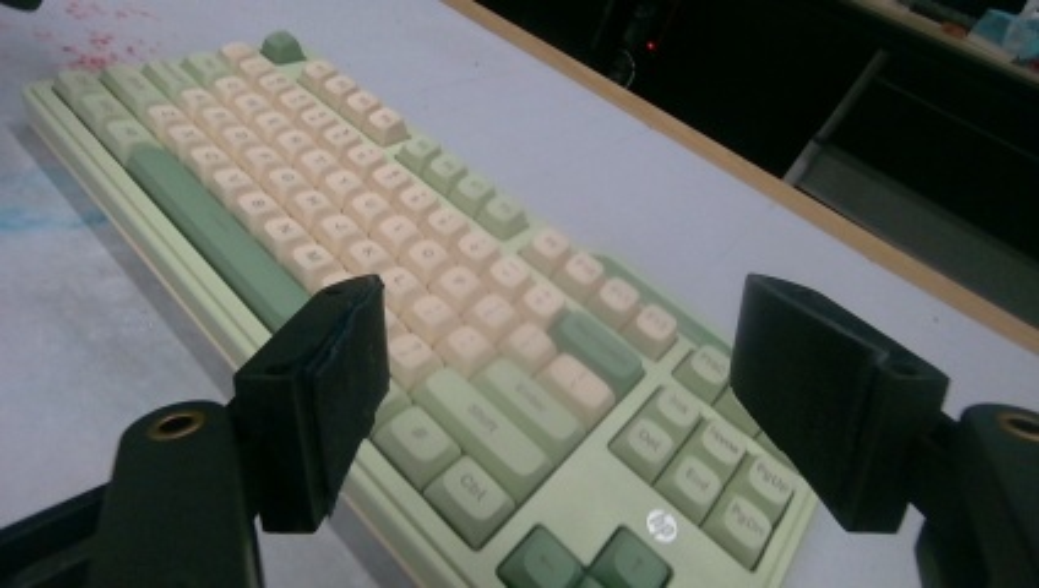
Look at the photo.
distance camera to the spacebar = 190 mm.
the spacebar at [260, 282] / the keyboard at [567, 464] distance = 124 mm.
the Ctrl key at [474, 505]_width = 21 mm.
